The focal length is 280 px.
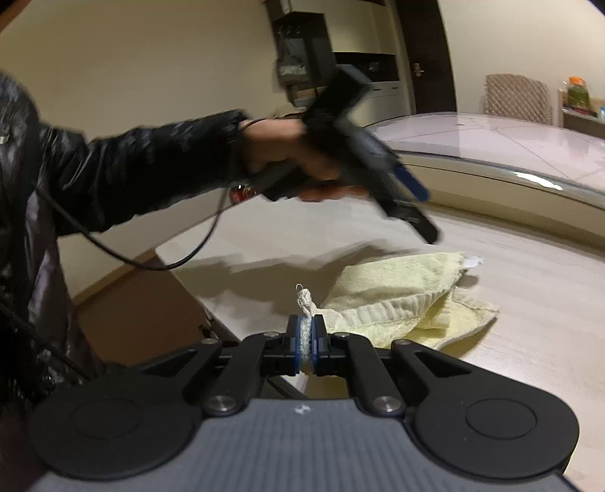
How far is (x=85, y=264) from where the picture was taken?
5.750 ft

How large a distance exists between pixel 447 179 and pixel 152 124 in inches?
83.51

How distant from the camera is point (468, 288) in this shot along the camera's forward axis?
298 mm

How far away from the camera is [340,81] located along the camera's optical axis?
0.822ft

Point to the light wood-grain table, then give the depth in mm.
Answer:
(529,340), 209 mm

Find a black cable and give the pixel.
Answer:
(165,267)

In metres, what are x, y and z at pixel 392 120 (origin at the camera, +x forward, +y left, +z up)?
(0.876, -0.312, 0.465)

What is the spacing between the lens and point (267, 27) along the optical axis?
6.592 ft

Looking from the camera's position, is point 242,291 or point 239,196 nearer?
point 242,291

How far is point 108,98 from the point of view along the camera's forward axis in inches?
57.71

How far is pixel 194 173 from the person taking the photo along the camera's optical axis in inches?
12.79

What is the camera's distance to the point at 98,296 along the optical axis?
71.32 inches

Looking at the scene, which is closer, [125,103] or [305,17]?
[125,103]

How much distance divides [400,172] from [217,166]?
0.229 meters

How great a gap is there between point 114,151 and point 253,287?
27.7 cm

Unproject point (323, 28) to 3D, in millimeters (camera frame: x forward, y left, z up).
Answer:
(2086, -197, 2191)

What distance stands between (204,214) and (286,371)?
239.2 cm

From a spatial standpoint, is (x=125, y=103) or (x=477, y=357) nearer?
(x=477, y=357)

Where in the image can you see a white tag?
(472, 260)

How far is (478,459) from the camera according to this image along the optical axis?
1.28 inches
